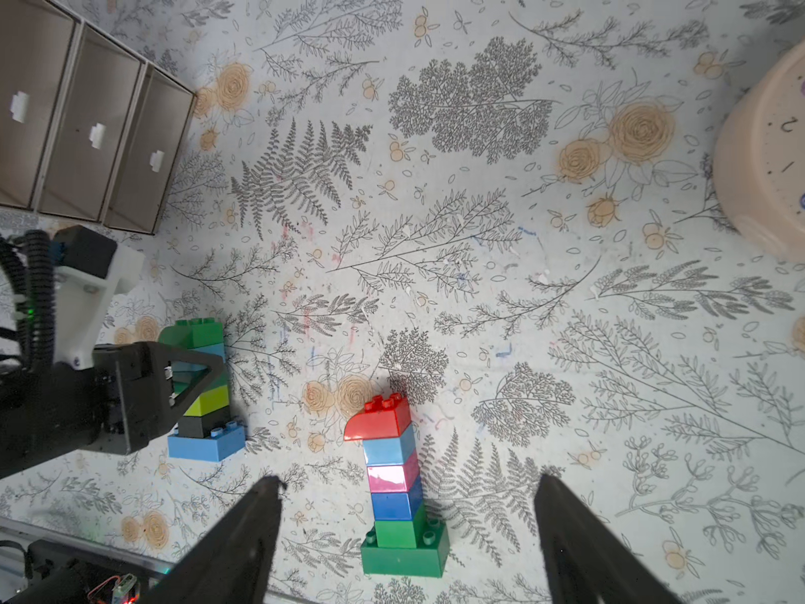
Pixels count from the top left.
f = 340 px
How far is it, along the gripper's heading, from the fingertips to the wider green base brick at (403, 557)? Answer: About 0.085 meters
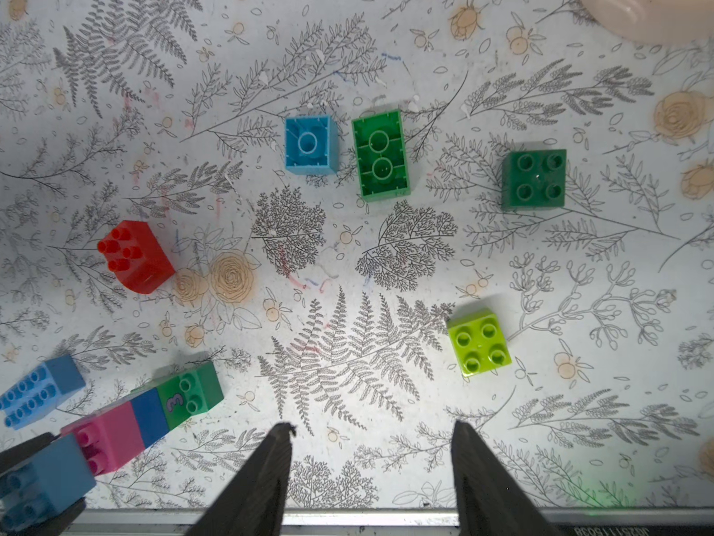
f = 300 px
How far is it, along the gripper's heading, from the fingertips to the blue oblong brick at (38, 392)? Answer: About 0.120 meters
